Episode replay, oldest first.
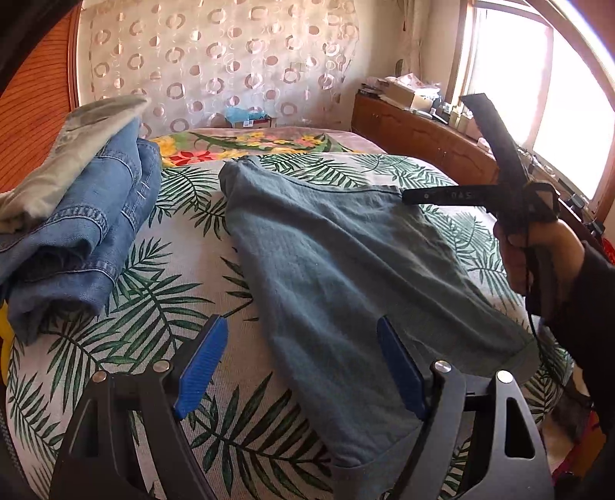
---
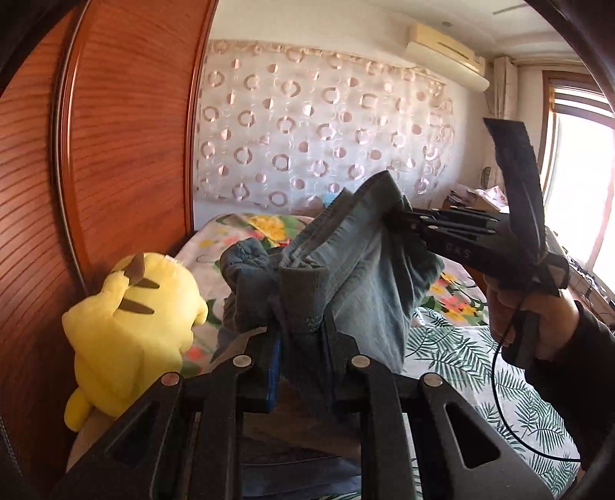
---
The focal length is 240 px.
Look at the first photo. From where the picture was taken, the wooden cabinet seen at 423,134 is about 1.3 meters away.
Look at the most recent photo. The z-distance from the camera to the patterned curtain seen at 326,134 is 1.7 meters.
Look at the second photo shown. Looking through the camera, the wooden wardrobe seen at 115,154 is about 0.4 meters away.
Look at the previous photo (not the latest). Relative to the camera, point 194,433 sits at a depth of 0.1 meters.
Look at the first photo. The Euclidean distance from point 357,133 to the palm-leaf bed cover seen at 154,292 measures 2.2 meters.
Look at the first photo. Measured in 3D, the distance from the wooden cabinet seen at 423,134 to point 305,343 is 1.7 meters.
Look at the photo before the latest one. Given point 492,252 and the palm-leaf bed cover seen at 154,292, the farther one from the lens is point 492,252.
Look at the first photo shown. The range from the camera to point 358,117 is 1.9 meters.
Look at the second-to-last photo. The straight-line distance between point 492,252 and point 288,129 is 1.3 meters.
